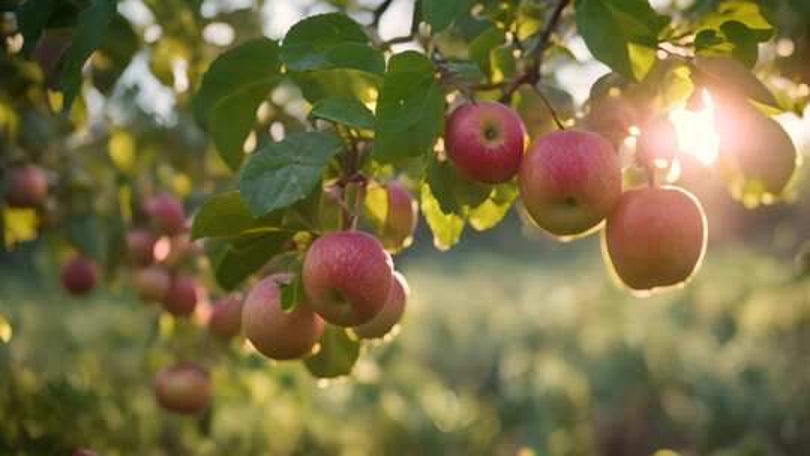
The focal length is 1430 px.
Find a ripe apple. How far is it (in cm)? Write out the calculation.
Location: (570, 182)
Endpoints: (548, 230), (591, 132)
Size in pixels = √((591 - 548)² + (230 - 132)²) = 107 px
Physical size ≈ 7.2 cm
Distance from the camera = focal length × physical size / size in pixels = 1430 × 7.2 / 107 = 96.2 cm
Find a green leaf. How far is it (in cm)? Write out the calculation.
Location: (236, 95)
Endpoints: (216, 147), (261, 38)
Size in pixels = √((261 - 216)² + (147 - 38)²) = 118 px
Physical size ≈ 8.9 cm
Distance from the camera = focal length × physical size / size in pixels = 1430 × 8.9 / 118 = 107.9 cm
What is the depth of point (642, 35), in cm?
97.2
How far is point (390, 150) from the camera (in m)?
0.94
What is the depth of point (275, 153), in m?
0.95
